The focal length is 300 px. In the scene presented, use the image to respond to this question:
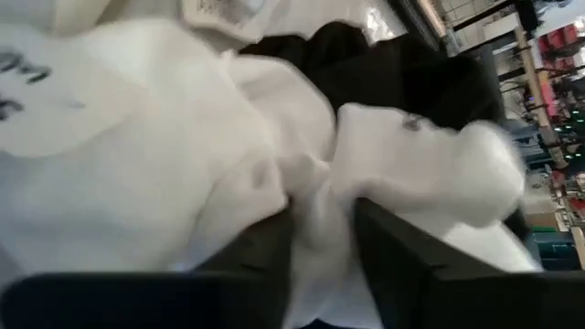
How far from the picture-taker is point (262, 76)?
4.54 inches

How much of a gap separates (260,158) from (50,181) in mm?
55

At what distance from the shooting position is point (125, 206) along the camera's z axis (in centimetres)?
7.9

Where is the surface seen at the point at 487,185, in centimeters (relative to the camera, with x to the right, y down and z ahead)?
(6.2, 0.6, 9.4)

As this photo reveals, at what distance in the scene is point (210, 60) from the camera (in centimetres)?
10.2

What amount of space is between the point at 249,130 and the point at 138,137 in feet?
0.107

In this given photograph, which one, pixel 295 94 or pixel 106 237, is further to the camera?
pixel 295 94

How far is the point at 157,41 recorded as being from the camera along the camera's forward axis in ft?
0.312

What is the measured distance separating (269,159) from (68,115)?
0.183ft

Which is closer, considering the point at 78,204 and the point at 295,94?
the point at 78,204

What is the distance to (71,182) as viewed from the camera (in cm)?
7.6

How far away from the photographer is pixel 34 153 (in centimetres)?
7.4

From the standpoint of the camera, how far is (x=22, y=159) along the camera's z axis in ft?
0.241

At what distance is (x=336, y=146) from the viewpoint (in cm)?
10.8

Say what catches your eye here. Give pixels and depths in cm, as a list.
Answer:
- white tag [37, 100]: 7.7 cm

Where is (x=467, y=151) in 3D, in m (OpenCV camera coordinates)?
(0.060, -0.005, 0.100)

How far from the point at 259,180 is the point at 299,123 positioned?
0.030 metres
